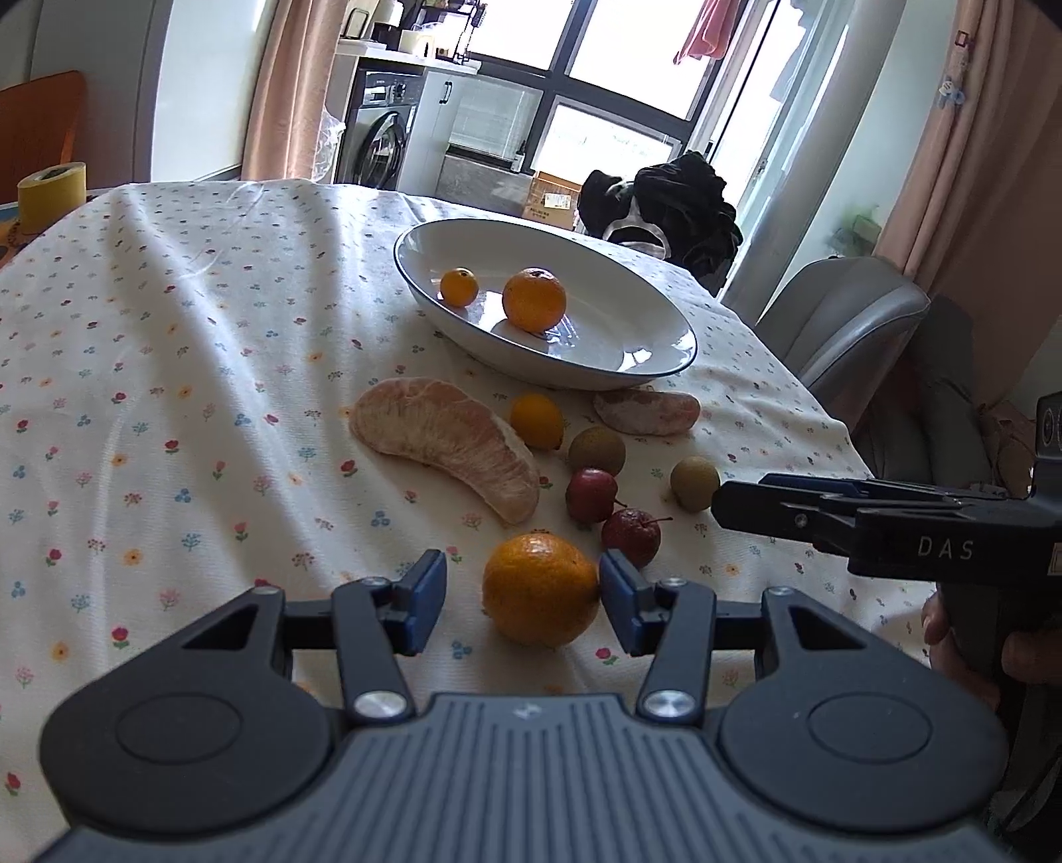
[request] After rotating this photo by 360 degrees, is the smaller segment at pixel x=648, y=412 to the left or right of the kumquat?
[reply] right
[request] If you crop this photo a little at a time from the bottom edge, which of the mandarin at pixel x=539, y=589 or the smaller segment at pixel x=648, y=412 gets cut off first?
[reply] the mandarin
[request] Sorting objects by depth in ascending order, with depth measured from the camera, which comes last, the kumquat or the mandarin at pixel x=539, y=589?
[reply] the kumquat
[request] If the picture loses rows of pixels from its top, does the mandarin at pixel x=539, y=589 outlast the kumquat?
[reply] yes
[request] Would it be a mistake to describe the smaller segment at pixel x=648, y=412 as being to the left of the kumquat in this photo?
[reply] yes
